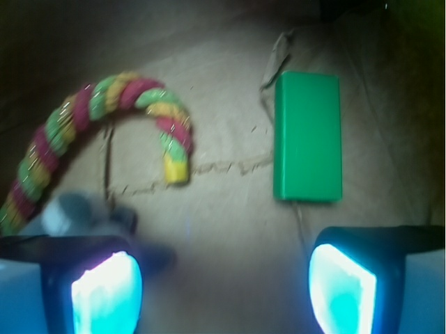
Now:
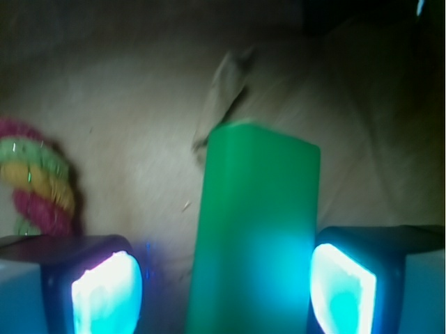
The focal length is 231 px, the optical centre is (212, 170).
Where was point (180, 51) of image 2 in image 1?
[244, 36]
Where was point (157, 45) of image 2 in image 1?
[229, 33]
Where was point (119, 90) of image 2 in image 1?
[208, 62]
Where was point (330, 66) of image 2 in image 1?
[337, 40]
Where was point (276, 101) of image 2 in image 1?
[305, 63]
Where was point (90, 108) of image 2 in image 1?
[190, 74]
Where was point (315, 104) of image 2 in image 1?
[329, 63]
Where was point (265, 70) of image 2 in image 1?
[298, 44]
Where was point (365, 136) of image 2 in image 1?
[360, 80]
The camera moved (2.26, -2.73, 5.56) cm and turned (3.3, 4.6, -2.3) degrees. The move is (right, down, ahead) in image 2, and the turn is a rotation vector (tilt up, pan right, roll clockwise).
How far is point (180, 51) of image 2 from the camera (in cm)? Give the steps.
Same point in image 1: (244, 36)
Lens distortion: small
Corrected for the turn = (244, 36) rotated by (-3.3, -4.6, 2.3) degrees = (229, 55)
Shift in x = 229 − 180 = 49 px
Pixels from centre = 229 − 212 = 17 px
Depth = (focal length × move right − pixels from centre × move ahead) ÷ shift = (231 × 2.26 − 17 × 5.56) ÷ 49 = (522.06 − 94.52) ÷ 49 = 427.54 ÷ 49 = 8.7 cm
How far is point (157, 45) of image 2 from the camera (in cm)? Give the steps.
Same point in image 1: (229, 33)
Lens distortion: small
Corrected for the turn = (229, 33) rotated by (-3.3, -4.6, 2.3) degrees = (215, 51)
Shift in x = 215 − 157 = 58 px
Pixels from centre = 215 − 212 = 3 px
Depth = (focal length × move right − pixels from centre × move ahead) ÷ shift = (231 × 2.26 − 3 × 5.56) ÷ 58 = (522.06 − 16.68) ÷ 58 = 505.38 ÷ 58 = 8.7 cm
